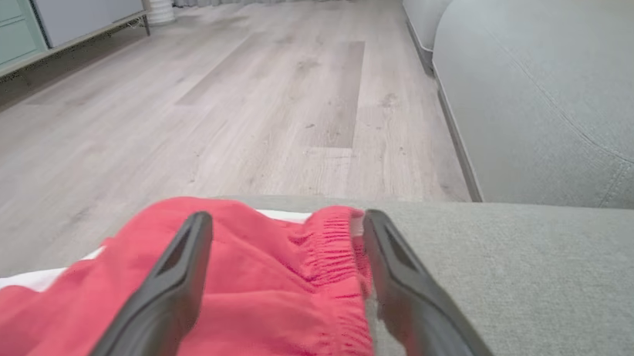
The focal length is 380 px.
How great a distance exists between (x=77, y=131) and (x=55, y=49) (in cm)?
74.5

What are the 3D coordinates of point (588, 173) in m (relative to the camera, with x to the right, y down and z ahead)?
(0.314, -0.005, 0.457)

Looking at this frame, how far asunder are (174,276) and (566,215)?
31.5 cm

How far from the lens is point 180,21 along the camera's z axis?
2906mm

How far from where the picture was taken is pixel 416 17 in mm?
1826

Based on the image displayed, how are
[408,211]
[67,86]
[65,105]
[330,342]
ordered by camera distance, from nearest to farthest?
[330,342]
[408,211]
[65,105]
[67,86]

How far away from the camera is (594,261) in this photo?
245 millimetres

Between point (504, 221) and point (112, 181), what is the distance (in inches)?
40.64

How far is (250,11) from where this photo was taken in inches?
121.26

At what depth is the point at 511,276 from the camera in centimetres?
23.5

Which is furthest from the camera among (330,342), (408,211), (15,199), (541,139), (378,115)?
(378,115)

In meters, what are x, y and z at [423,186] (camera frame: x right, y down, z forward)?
(0.264, 0.021, 0.969)

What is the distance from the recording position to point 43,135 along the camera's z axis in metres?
1.301

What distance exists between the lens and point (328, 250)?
0.546ft

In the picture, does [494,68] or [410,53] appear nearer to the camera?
[494,68]

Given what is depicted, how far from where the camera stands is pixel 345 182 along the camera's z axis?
0.992m

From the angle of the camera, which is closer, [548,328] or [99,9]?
[548,328]

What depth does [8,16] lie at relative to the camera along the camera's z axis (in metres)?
1.497

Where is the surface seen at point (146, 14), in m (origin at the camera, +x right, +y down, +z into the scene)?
(-1.204, -1.166, 2.618)

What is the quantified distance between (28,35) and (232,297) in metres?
2.074

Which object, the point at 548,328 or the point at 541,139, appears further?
the point at 541,139

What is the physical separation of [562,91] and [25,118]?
177.9cm

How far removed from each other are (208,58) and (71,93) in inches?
27.65
